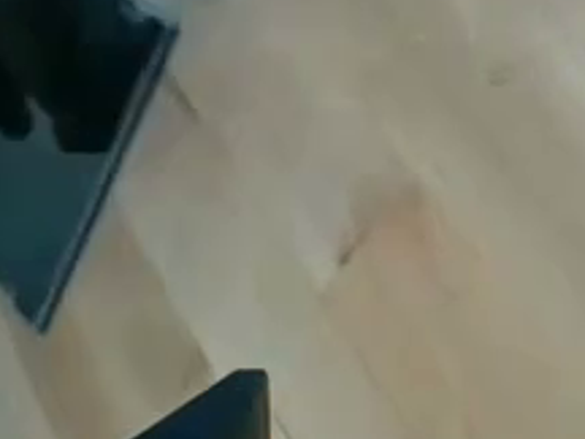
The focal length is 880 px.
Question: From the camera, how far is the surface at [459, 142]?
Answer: The camera is 22.8 cm from the surface at [459, 142].

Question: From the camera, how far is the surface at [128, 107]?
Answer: The camera is 32.5 cm from the surface at [128, 107].

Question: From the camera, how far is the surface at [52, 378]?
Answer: The camera is 33.2 cm from the surface at [52, 378].

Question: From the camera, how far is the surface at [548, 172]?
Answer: The camera is 21.0 cm from the surface at [548, 172].

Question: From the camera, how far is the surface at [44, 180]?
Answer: The camera is 35.2 cm from the surface at [44, 180].

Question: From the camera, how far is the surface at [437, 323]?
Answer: The camera is 22.5 cm from the surface at [437, 323].

